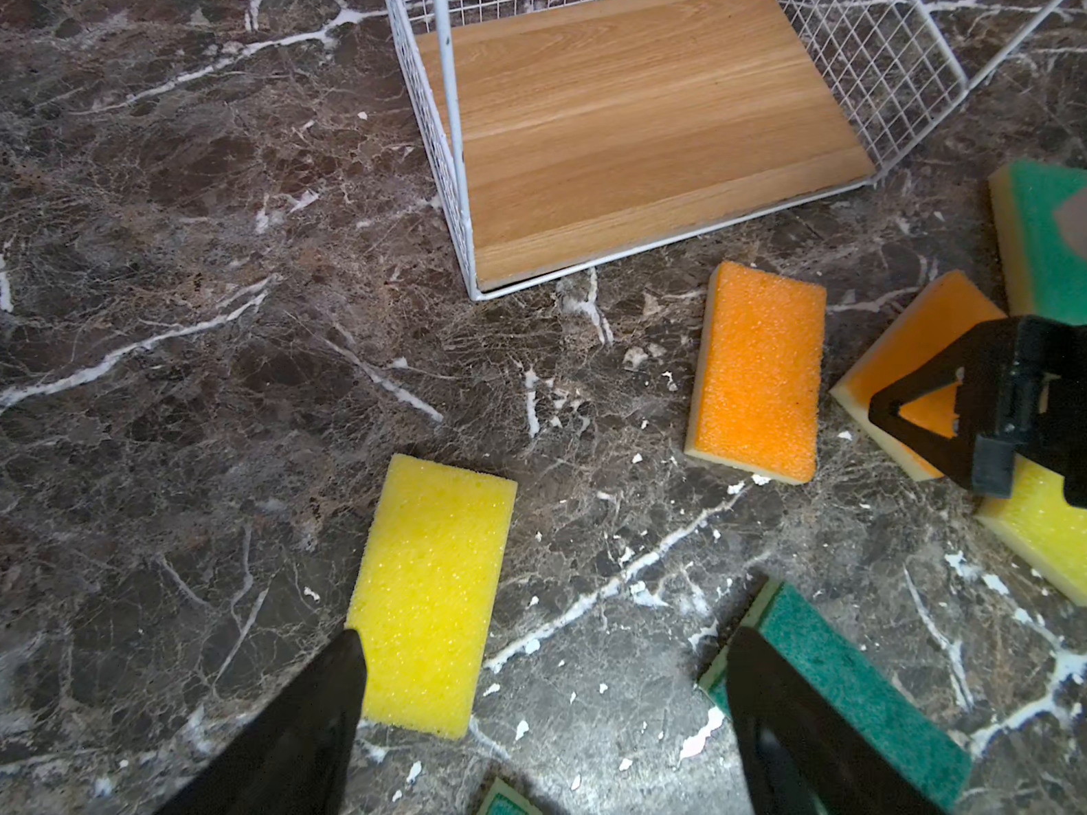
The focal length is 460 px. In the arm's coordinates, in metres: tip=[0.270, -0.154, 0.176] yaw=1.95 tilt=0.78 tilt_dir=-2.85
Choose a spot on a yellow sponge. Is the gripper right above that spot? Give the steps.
Yellow sponge: at (430, 597)
Spot straight below the gripper: (512, 589)
Error right in the image: about -0.041 m
Error up in the image: about -0.001 m
Image right, in the arm's axes = (cos(yaw), sin(yaw)) = (cos(1.95), sin(1.95)) = (-0.370, 0.929)
Image up, in the arm's axes = (-sin(yaw), cos(yaw)) = (-0.929, -0.370)
Move = error right * image right + error up * image up = -0.041 * (-0.370, 0.929) + (-0.001) * (-0.929, -0.370) = (0.016, -0.038) m
Target = tip + move = (0.270, -0.154) + (0.016, -0.038) = (0.286, -0.192) m
Distance to move = sqrt(0.016^2 + (-0.038)^2) = 0.041 m
Lined up (within 0.02 m)? 0.041 >= 0.02, so no
